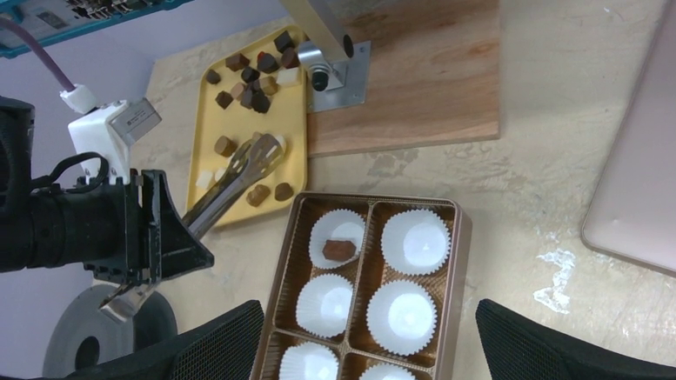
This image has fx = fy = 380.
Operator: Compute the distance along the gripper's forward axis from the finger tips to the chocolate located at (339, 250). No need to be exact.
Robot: About 8 in
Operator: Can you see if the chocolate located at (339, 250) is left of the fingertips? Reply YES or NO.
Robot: YES
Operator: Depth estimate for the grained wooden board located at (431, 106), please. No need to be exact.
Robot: About 18 in
